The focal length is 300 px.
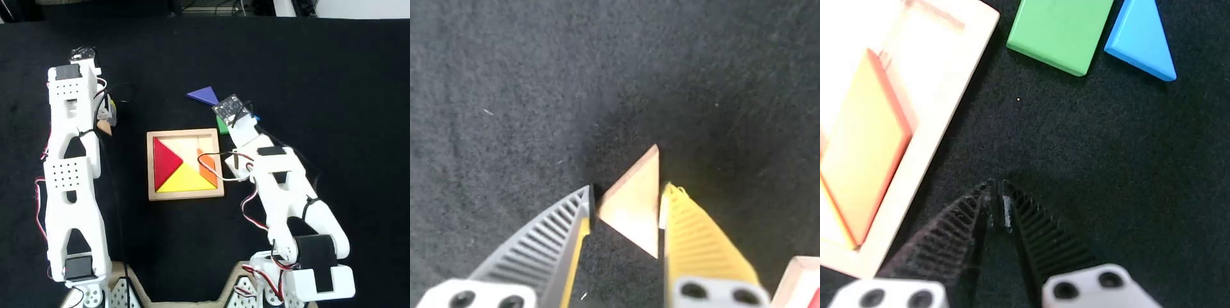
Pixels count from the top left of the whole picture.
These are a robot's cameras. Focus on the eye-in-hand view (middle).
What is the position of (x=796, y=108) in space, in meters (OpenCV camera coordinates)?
(0.065, -0.016, 0.109)

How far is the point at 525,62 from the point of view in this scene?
0.103 m

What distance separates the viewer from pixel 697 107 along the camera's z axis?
110 mm

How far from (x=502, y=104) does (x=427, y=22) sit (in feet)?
0.114

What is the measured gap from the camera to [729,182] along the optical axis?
0.122 m

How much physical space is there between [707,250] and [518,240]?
5.8 centimetres

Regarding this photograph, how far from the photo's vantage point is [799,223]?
129mm

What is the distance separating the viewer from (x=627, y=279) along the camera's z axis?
140 millimetres

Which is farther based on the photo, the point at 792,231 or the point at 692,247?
the point at 792,231

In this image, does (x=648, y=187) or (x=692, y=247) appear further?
(x=648, y=187)

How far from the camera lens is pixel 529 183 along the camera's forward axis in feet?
0.398

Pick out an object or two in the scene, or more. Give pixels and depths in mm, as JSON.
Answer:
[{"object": "bare-wood triangle", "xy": [635, 206], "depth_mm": 120}]

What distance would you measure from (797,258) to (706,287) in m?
0.086

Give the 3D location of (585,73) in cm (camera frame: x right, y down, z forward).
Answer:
(-1.0, -2.8, 10.4)

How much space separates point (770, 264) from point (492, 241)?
12.6 cm

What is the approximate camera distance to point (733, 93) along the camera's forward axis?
0.108 metres

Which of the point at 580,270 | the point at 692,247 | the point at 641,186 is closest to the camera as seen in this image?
the point at 692,247

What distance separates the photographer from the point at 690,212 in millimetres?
107
